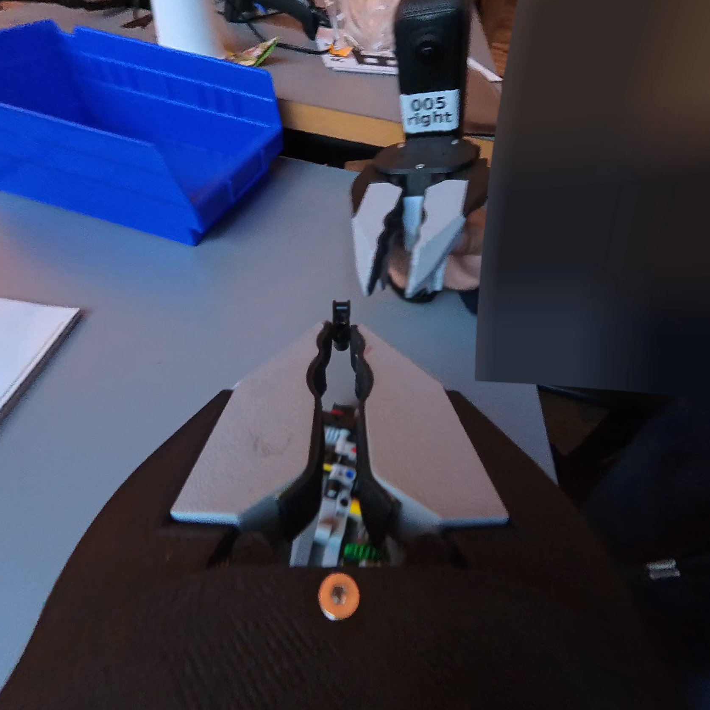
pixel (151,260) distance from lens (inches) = 13
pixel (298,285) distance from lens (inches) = 13
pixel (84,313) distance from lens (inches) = 11
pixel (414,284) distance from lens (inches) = 7
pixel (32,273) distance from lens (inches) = 12
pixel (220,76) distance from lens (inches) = 16
